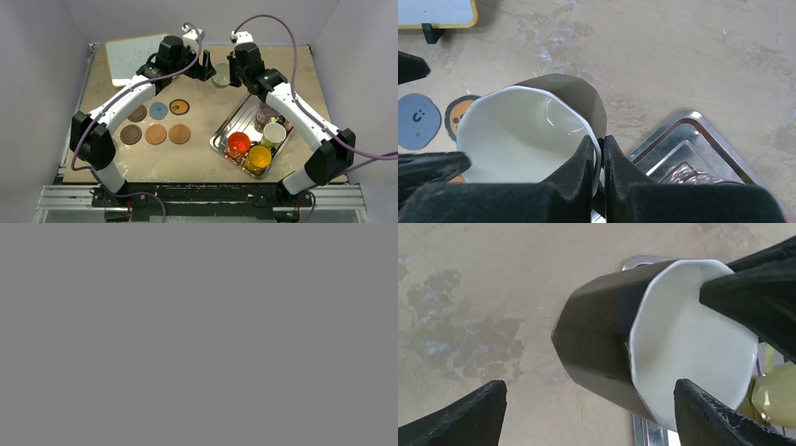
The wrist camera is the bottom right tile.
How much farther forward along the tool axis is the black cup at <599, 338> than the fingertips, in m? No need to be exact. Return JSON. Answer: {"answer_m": 0.03}
